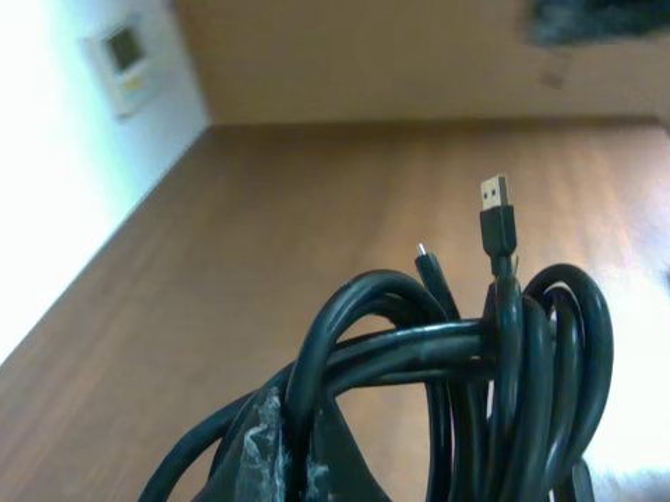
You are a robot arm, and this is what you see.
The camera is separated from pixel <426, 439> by 40.3 centimetres.
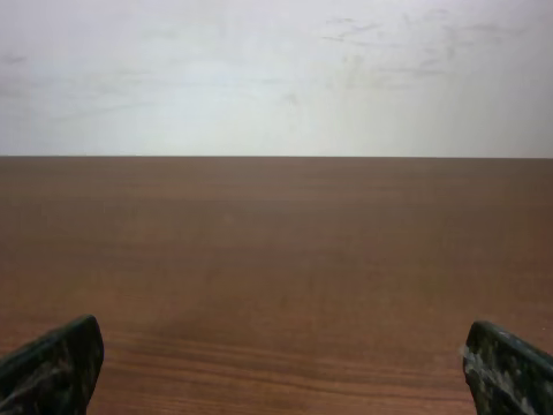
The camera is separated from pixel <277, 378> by 27.6 centimetres.
